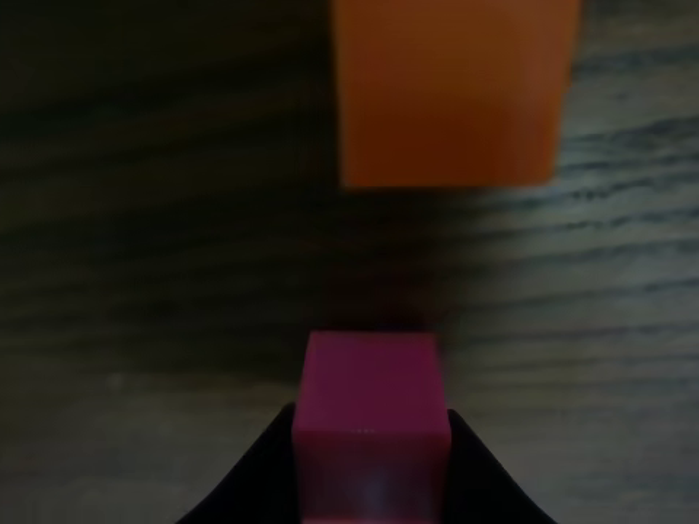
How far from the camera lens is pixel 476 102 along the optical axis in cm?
4.9

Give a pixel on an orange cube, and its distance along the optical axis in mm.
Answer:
(447, 88), 48 mm

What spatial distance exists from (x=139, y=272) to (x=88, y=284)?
0.012 metres

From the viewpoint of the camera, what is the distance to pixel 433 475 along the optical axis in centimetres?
7.7

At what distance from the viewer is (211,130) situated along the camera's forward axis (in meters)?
0.083

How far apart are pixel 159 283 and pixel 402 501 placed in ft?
0.208

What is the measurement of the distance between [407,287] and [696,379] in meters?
0.069

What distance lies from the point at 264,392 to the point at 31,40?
0.268 feet

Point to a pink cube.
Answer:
(370,384)

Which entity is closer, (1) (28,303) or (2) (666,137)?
(2) (666,137)

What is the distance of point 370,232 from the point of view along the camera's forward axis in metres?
0.090

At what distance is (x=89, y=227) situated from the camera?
0.308 feet

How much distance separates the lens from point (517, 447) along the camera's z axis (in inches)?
4.56

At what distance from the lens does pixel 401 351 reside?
9.4 centimetres

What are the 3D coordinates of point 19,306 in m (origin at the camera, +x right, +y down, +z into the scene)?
(-0.072, 0.010, 0.104)

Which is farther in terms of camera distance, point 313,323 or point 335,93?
point 313,323

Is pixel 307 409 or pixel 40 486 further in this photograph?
pixel 40 486

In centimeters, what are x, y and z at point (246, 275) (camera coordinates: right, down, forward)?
(-2.1, 0.3, 9.7)

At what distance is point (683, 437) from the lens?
111 millimetres
